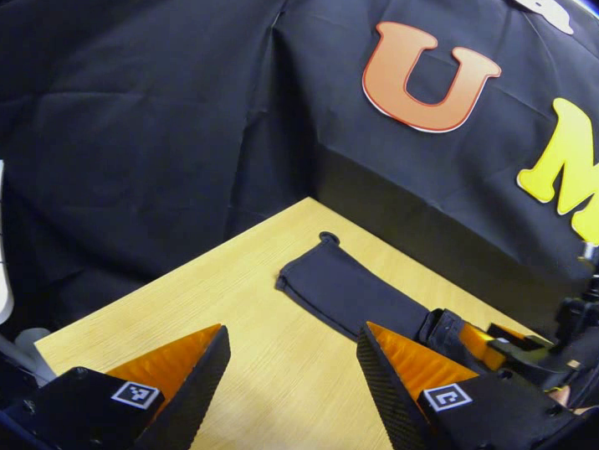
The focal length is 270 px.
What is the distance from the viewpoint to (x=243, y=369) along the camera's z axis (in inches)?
11.53

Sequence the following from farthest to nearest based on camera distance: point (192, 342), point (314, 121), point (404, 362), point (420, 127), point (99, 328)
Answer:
point (314, 121) → point (420, 127) → point (99, 328) → point (192, 342) → point (404, 362)

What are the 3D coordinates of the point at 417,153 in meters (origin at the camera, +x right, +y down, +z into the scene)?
(0.271, -0.187, 0.558)

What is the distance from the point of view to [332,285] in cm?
47.4

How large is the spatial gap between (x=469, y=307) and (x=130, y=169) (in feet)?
3.245

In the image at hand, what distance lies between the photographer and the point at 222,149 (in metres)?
0.696

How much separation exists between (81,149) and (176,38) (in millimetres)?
374

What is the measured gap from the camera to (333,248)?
1.878 ft

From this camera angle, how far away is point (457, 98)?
1.542ft

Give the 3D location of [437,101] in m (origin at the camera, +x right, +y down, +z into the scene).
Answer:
(0.315, -0.321, 0.497)

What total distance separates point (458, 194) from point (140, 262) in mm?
961

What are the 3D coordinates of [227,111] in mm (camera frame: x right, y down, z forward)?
(-191, -340, 637)

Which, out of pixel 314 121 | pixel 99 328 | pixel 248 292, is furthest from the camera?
pixel 314 121

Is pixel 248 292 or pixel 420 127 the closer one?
pixel 248 292

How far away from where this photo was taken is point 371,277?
1.756ft

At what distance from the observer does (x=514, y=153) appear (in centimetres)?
44.8

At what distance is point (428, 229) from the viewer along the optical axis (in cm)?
61.6

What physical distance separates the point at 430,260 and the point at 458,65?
1.890 ft

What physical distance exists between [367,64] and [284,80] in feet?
0.730

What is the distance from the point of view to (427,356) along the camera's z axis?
3.94 inches

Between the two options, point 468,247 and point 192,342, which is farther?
point 468,247

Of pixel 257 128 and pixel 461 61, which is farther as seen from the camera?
pixel 257 128

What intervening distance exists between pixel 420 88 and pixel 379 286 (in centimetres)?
51.6
